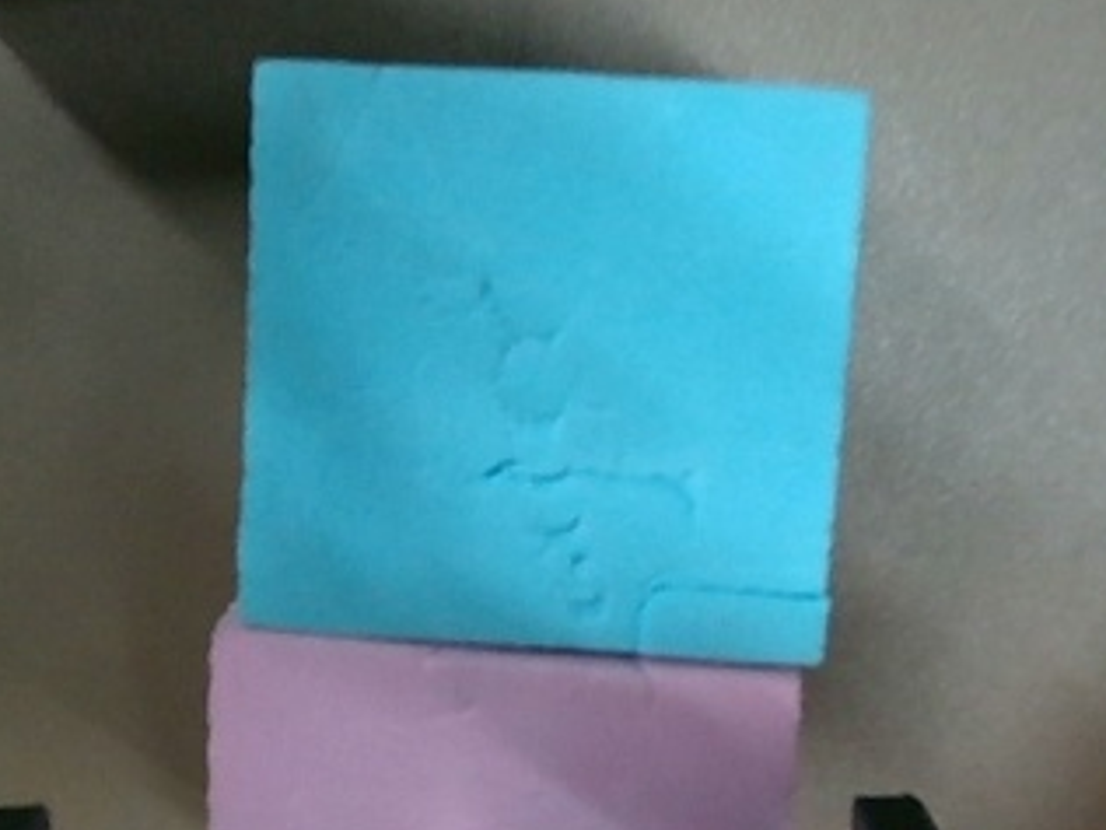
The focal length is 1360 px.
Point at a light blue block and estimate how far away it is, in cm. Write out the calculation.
Pixel: (551, 299)
Edge pixels: (249, 339), (846, 380)
Apparent span = sqrt((846 - 249)**2 + (380 - 339)**2) = 598 px
Physical span ~ 6.0 cm
Distance = focal length * physical span / apparent span = 1360 * 6.0 / 598 = 13.6 cm
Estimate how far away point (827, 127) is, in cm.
13.3
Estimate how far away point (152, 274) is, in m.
0.194
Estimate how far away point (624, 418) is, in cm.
13.7
